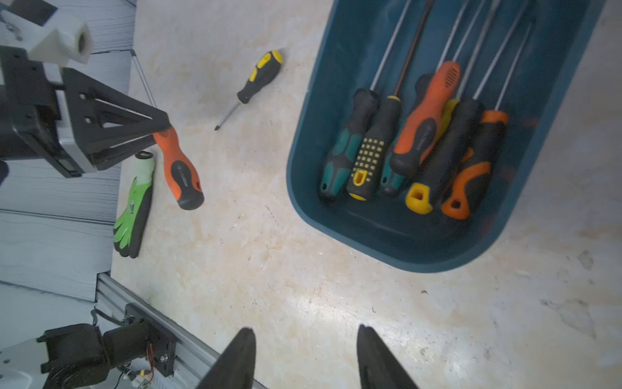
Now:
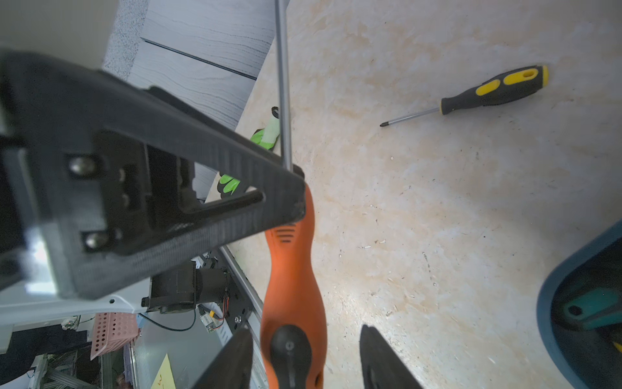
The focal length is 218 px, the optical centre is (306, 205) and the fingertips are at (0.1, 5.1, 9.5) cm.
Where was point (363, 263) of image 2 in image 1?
[237, 239]
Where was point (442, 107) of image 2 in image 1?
[239, 99]
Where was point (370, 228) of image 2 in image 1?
[232, 209]
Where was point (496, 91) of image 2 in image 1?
[258, 74]
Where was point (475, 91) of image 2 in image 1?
[249, 80]
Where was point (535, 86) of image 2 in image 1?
[275, 63]
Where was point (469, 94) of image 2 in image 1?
[249, 83]
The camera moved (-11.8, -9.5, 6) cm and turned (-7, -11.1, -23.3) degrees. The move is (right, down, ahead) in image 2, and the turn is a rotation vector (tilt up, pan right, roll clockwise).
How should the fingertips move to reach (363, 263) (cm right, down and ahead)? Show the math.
Match in image 1: (237, 239)
Lens distortion: small
Without the rotation = (237, 239) rotated by (7, 11.1, 23.3) degrees = (278, 192)
Parallax in x = 278 - 363 = -85 px
Pixels from centre = 278 - 306 = -28 px
Depth = (focal length · move right - pixels from centre · move ahead) / parallax = (218 · (-11.8) - (-28) · 6) / (-85) = (-2572.4 - (-168)) / (-85) = -2404.4 / (-85) = 28.3 cm
Right of the camera ≈ 7.3 cm
Down from the camera ≈ 7.0 cm
Offset = (right, down, depth) - fingertips = (7.3, 7.0, 28.3) - (0.1, 5.1, 9.5) = (7.2, 1.9, 18.8) cm
Would the fingertips close on that exact spot? no
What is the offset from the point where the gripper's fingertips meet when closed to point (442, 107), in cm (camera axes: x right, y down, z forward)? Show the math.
Match in image 1: (239, 99)
Lens distortion: small
Without the rotation = (239, 99) rotated by (7, 11.1, 23.3) degrees = (333, 56)
Parallax in x = 333 - 442 = -109 px
Pixels from centre = 333 - 306 = 27 px
Depth = (focal length · move right - pixels from centre · move ahead) / parallax = (218 · (-11.8) - 27 · 6) / (-109) = (-2572.4 - 162) / (-109) = -2734.4 / (-109) = 25.1 cm
Right of the camera ≈ 15.7 cm
Down from the camera ≈ -10.5 cm
Offset = (right, down, depth) - fingertips = (15.7, -10.5, 25.1) - (0.1, 5.1, 9.5) = (15.6, -15.6, 15.6) cm
Would the fingertips close on that exact spot? no
